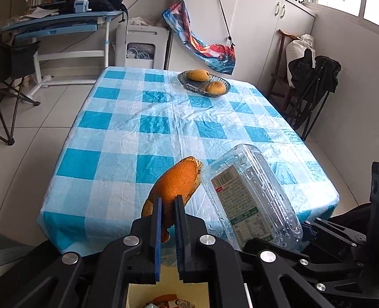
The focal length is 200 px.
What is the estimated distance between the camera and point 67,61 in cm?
127.3

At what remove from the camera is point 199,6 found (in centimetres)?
107.0

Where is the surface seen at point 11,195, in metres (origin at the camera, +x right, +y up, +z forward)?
(-0.726, -0.177, 0.558)

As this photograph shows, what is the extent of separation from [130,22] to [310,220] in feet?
4.67

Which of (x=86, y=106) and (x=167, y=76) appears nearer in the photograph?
(x=86, y=106)

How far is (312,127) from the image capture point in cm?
128.6

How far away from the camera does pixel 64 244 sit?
0.19 metres

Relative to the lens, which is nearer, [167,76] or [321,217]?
[321,217]

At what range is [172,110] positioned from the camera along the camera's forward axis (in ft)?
1.34

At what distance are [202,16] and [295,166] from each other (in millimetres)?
1237

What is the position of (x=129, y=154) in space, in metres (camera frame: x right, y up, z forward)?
(-0.089, 0.000, 0.285)

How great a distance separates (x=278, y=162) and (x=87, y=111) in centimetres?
38.1

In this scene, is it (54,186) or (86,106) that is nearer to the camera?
(54,186)

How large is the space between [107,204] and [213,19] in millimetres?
1395

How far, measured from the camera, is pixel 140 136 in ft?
1.05

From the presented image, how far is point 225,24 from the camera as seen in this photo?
3.876 feet

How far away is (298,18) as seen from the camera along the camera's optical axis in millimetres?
1183
